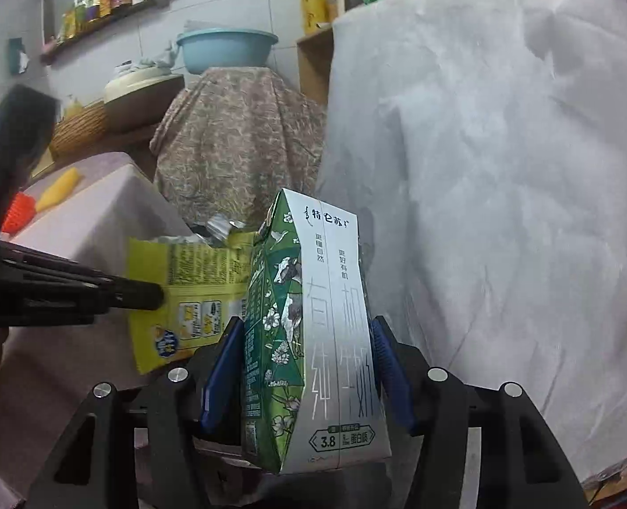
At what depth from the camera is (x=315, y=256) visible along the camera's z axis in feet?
0.373

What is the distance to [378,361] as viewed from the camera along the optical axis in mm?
101

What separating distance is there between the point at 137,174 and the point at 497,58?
0.433 metres

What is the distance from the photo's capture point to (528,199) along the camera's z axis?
13.3 cm

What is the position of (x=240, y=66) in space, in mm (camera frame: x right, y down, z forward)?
(-225, -587, 683)

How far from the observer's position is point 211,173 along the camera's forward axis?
0.790 meters

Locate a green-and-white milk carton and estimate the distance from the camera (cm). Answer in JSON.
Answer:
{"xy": [307, 330], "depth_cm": 9.4}

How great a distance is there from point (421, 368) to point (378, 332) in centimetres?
2.8

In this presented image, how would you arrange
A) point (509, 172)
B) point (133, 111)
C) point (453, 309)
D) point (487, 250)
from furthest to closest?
point (133, 111) > point (453, 309) > point (487, 250) > point (509, 172)

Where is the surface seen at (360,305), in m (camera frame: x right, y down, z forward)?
(0.020, 0.021, 0.112)

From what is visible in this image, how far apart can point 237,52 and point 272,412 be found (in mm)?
902

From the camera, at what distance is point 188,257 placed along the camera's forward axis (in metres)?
0.187

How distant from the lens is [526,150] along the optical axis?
130 mm

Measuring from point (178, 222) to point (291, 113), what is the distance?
1.694 feet

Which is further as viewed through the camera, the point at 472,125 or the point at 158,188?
the point at 158,188

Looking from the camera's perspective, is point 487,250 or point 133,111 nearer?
point 487,250

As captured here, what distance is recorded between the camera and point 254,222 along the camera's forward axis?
2.928 feet

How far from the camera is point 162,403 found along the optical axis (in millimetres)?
60
